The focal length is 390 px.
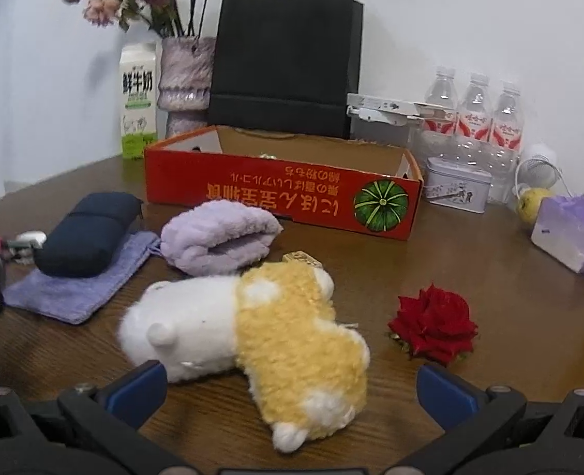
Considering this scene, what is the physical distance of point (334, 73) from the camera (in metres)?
0.575

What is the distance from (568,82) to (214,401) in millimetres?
751

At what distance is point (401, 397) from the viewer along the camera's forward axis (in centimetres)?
20.1

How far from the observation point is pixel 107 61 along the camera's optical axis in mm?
830

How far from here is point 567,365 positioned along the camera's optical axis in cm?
22.7

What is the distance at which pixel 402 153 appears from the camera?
58.8 cm

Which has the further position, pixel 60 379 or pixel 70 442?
pixel 60 379

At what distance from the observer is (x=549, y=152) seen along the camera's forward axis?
54.5 centimetres

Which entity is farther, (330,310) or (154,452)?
(330,310)

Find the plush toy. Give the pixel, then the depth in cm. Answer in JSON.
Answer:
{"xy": [251, 329], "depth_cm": 18.0}

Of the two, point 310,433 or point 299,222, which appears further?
point 299,222

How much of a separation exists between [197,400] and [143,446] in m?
0.138

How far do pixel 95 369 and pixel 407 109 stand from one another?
52.1 centimetres

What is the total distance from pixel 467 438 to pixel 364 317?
21.2 centimetres

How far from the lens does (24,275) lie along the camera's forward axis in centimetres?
28.2

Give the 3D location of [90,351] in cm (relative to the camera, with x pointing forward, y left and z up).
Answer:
(21.2, 12.9, -7.0)

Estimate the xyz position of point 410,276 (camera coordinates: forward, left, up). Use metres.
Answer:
(0.340, -0.109, -0.035)

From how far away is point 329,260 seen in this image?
356 millimetres
